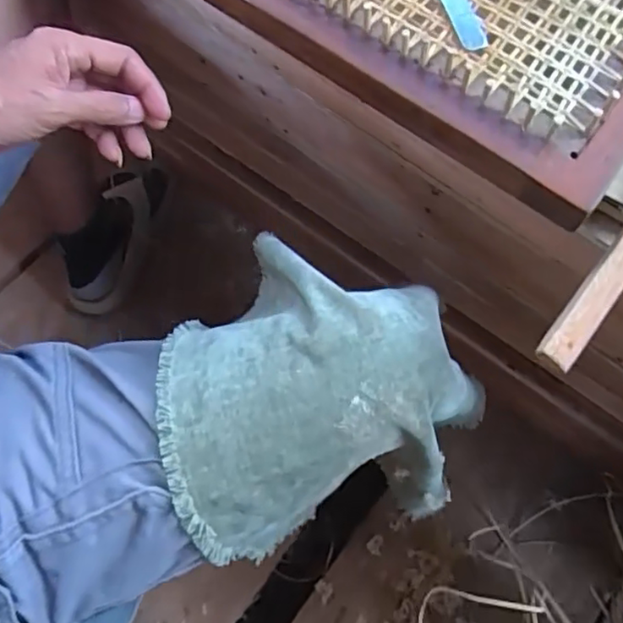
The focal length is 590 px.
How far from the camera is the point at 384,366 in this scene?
0.367 m

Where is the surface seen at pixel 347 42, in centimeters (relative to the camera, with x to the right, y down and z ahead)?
(2.3, -17.2, 35.6)

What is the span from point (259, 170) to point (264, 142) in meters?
0.095

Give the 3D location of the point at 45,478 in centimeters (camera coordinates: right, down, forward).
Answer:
(-15.1, 9.2, 38.4)

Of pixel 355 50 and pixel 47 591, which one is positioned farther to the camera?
pixel 47 591

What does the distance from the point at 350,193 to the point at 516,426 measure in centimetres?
41.8

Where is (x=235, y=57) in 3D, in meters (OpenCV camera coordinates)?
(-0.067, -0.227, 0.509)

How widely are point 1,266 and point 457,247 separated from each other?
2.380 feet

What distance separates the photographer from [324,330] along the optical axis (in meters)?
0.369

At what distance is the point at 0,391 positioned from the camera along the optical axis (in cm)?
44.0

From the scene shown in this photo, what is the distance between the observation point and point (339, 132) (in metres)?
0.500

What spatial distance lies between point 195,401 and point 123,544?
0.090 m

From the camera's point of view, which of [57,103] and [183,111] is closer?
[57,103]

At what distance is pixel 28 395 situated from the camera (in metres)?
0.430

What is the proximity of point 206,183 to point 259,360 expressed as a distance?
61.4 centimetres

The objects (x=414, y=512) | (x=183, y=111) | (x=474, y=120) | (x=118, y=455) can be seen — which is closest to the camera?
(x=474, y=120)

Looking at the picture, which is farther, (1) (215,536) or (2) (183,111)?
(2) (183,111)

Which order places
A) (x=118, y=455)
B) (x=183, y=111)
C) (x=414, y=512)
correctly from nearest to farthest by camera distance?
(x=118, y=455) < (x=414, y=512) < (x=183, y=111)

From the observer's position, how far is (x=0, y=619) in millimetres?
390

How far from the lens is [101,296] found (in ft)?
2.891

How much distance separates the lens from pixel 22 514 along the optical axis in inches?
15.00

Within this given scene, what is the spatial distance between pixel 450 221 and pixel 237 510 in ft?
0.947

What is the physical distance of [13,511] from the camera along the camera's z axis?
0.382 meters
